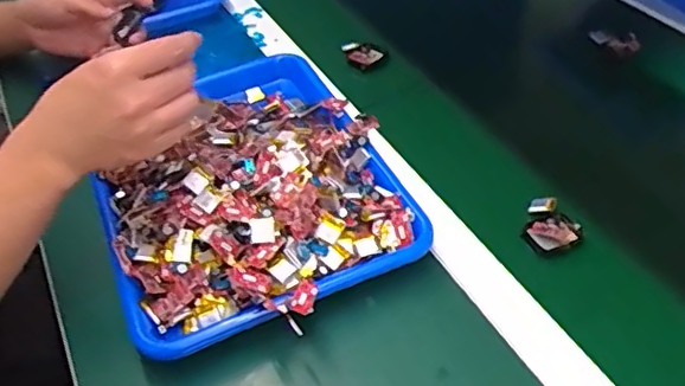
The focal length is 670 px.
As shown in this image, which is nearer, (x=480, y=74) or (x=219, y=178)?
(x=219, y=178)

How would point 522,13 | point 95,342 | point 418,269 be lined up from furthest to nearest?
1. point 522,13
2. point 95,342
3. point 418,269

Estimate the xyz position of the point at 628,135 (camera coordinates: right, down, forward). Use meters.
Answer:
(0.378, -0.076, 0.878)

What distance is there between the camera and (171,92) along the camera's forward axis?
477 mm

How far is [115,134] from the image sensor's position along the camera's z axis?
470 mm

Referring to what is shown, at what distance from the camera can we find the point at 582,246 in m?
0.55

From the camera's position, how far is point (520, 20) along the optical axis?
4.147ft

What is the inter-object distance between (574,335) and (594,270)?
6.1 centimetres

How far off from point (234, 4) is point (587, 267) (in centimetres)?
56.3

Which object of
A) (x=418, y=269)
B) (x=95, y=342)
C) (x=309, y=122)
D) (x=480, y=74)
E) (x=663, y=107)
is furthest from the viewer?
(x=480, y=74)

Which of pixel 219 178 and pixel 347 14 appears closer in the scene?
pixel 219 178

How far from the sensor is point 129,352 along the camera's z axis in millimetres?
580

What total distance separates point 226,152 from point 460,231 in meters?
0.23

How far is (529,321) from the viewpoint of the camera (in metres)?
0.60

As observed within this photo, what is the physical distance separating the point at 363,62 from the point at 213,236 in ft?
1.06

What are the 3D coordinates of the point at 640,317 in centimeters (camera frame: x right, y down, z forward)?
(22.4, 9.4, 49.9)

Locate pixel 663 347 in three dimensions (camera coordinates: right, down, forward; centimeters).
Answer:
(23.1, 11.2, 48.0)

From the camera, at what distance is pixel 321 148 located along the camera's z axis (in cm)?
59.0

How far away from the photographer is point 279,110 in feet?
2.21

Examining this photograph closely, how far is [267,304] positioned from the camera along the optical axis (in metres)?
0.48

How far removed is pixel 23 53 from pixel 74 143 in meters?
0.41

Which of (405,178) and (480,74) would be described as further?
(480,74)

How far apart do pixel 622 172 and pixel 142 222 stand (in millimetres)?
627
